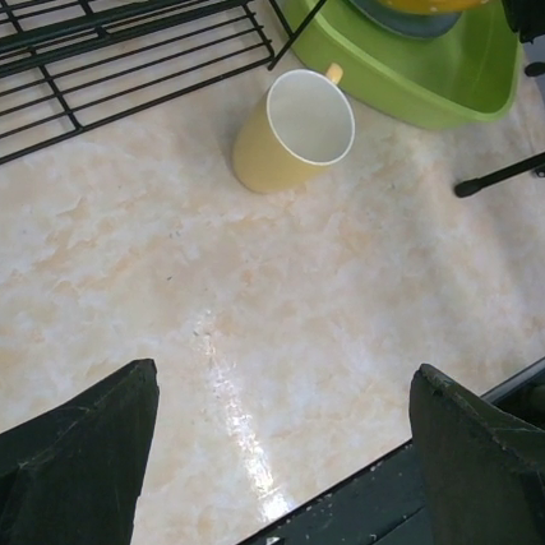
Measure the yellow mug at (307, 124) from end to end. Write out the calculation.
Real size: about 10.3 cm
Edges: (235, 143), (353, 113)
Size in pixels = sqrt((353 - 235)^2 + (143 - 113)^2) = 122 px
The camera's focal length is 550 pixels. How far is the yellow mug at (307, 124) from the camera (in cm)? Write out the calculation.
Depth = focal length * real size / size in pixels = 550 * 10.3 / 122 = 46.4 cm
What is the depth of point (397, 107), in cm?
57.7
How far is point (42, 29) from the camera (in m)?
0.448
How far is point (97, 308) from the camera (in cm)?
44.0
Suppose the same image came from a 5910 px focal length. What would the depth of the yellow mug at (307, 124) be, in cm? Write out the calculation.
Depth = focal length * real size / size in pixels = 5910 * 10.3 / 122 = 499.0 cm
